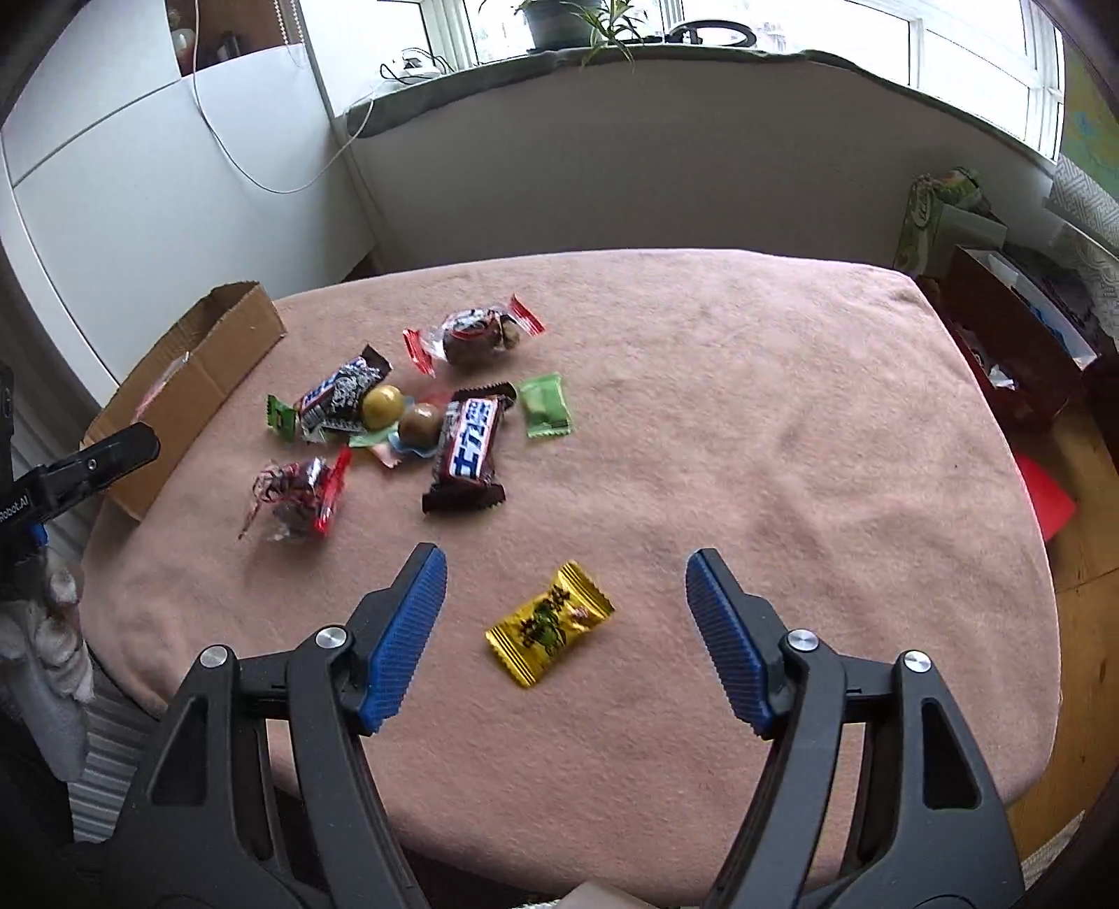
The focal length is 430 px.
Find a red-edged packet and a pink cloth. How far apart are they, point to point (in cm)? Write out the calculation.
Red-edged packet: pixel (468, 335), depth ≈ 25.4 cm
Pink cloth: pixel (790, 414), depth ≈ 20.8 cm
Difference across the image ≈ 18.7 cm
Depth difference = 25.4 − 20.8 = 4.6 cm
Distance = √(difference across the image² + depth difference²) = √(18.7² + 4.6²) = 19.3 cm
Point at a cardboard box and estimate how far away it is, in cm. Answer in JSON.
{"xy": [227, 333], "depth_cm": 29.6}
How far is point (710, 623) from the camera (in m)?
0.093
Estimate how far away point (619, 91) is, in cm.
51.9
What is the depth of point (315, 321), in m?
0.361
